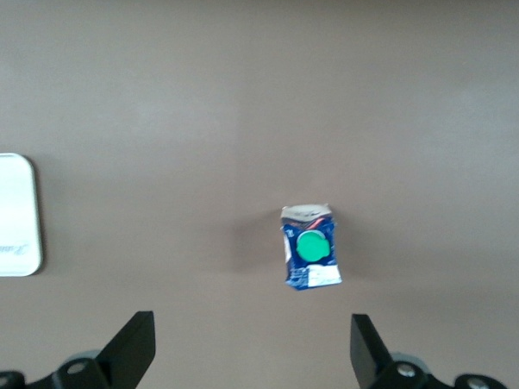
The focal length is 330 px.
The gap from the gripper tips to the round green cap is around 221 millimetres.
